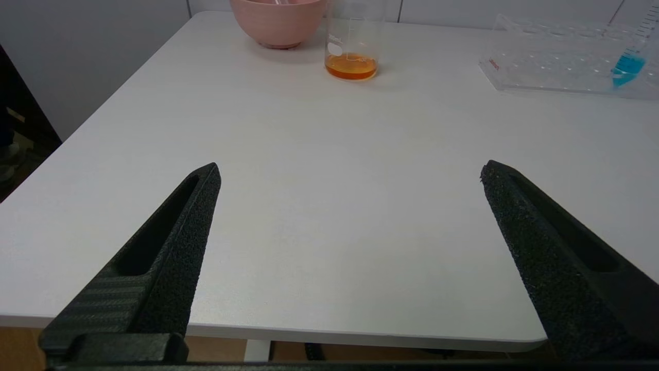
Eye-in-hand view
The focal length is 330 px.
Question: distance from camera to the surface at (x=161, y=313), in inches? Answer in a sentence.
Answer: In camera coordinates, the surface at (x=161, y=313) has a depth of 3 in.

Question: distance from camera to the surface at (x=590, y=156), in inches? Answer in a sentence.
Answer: In camera coordinates, the surface at (x=590, y=156) has a depth of 14 in.

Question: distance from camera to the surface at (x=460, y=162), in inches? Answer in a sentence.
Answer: In camera coordinates, the surface at (x=460, y=162) has a depth of 13 in.

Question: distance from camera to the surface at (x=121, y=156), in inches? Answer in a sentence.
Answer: In camera coordinates, the surface at (x=121, y=156) has a depth of 13 in.

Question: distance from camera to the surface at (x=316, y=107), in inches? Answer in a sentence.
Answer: In camera coordinates, the surface at (x=316, y=107) has a depth of 16 in.

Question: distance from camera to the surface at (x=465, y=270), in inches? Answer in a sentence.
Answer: In camera coordinates, the surface at (x=465, y=270) has a depth of 10 in.

